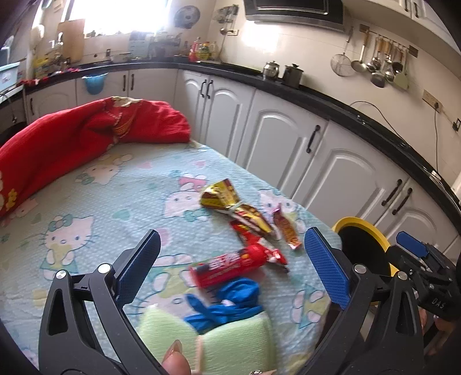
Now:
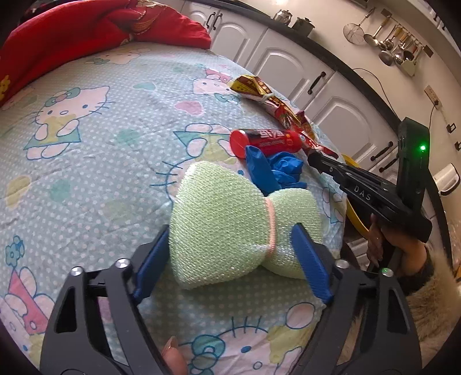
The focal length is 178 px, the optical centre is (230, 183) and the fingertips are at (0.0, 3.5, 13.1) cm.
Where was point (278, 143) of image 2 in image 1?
[232, 268]
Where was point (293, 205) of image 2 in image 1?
[227, 342]
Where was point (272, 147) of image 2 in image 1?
[225, 275]
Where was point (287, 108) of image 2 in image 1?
[255, 217]
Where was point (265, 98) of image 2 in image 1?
[231, 211]
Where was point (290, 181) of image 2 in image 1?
[234, 313]
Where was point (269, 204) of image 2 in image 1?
[199, 347]
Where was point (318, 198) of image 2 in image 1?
[286, 308]
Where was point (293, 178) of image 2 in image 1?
[238, 310]
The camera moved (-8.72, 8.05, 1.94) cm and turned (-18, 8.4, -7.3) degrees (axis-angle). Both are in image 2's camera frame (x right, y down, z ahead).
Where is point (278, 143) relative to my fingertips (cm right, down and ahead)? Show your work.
In image 1: (232, 268)
Lens distortion: small
With the camera's turn undone = (232, 268) rotated by (18, -8.4, 7.3) degrees = (200, 205)
Parallax in x = 200 - 278 = -78 px
Pixels from centre = 200 - 230 = -30 px
Depth = (focal length * move right - pixels from centre * move ahead) / parallax = (178 * (-8.72) - (-30) * 1.94) / (-78) = (-1552.16 - (-58.2)) / (-78) = -1493.96 / (-78) = 19.2 cm
Right of the camera ≈ 5.4 cm
Down from the camera ≈ -4.6 cm
From the fingertips = (right, down, depth) - fingertips = (5.4, -4.6, 19.2) - (0.0, 3.5, 13.1) = (5.4, -8.1, 6.1) cm
Between the fingers? no
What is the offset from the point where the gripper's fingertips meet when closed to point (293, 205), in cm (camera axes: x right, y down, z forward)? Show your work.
In image 1: (227, 342)
Lens distortion: too large to triangulate
Depth by eye ≈ 12.2 cm
Right of the camera ≈ 4.6 cm
Down from the camera ≈ 1.6 cm
From the fingertips = (right, down, depth) - fingertips = (4.6, 1.6, 12.2) - (0.0, 3.5, 13.1) = (4.6, -1.9, -0.9) cm
Between the fingers? no
